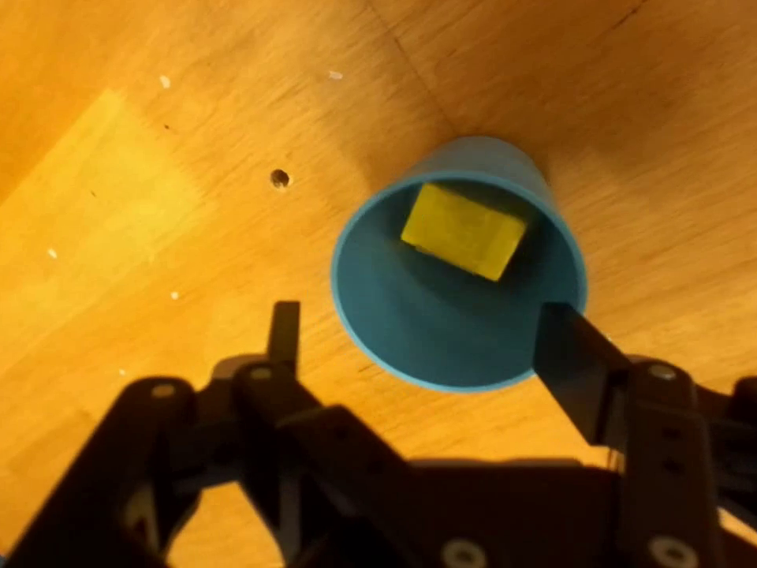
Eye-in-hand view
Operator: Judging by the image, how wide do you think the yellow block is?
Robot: ~23 mm
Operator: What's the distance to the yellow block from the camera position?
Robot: ~194 mm
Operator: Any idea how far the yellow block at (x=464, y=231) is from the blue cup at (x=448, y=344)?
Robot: ~39 mm
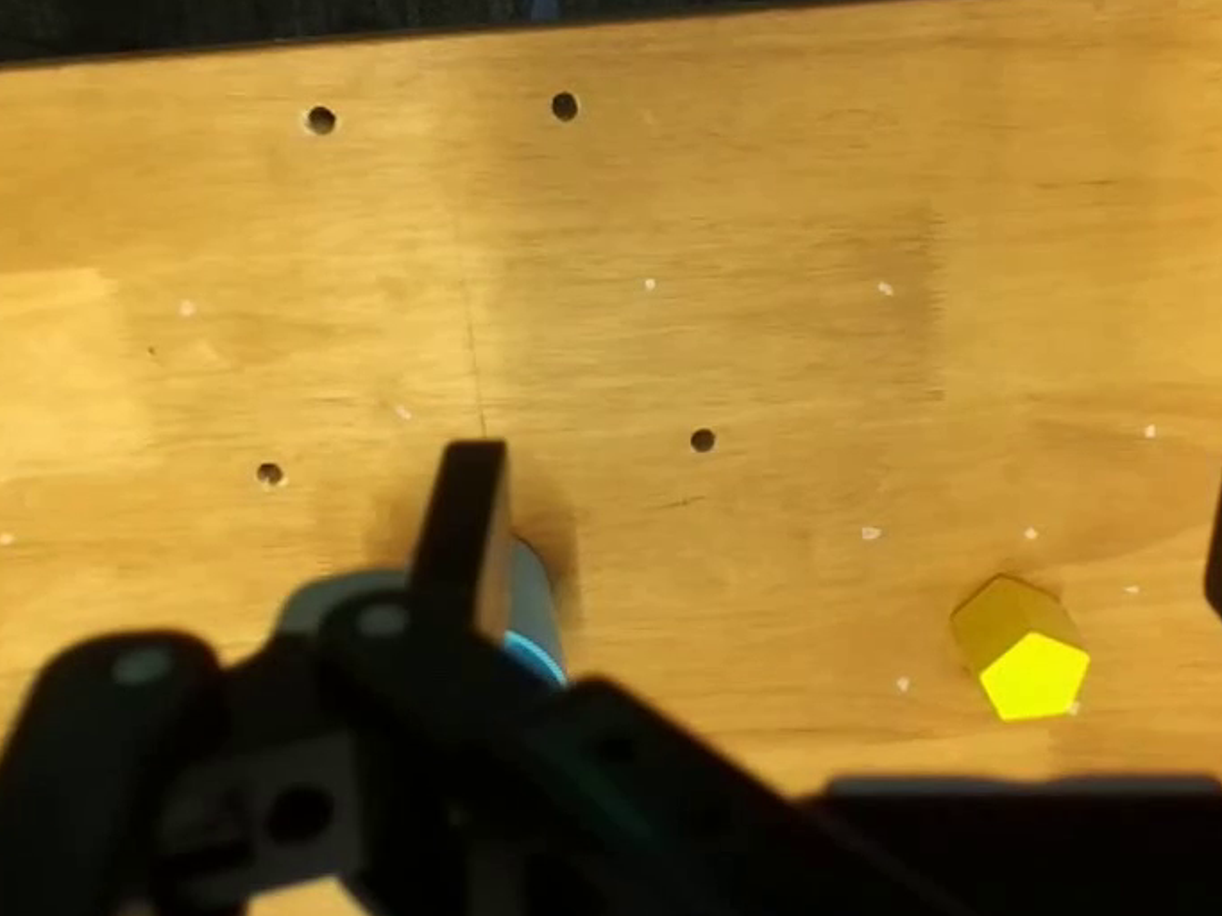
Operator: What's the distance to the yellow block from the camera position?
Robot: ~501 mm
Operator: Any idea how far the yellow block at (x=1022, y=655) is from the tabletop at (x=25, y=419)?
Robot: ~382 mm
